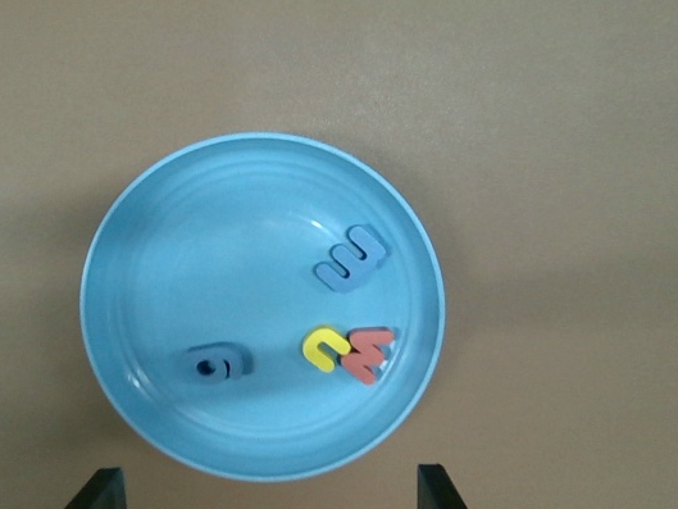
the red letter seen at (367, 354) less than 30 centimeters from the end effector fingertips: Yep.
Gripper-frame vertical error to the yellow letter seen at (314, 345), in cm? 1.4 centimeters up.
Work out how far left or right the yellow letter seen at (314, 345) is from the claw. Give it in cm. 1.7 centimeters right.
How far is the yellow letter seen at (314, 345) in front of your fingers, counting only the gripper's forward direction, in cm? 12.6 centimeters.
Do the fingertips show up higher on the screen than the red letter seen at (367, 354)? Nope.
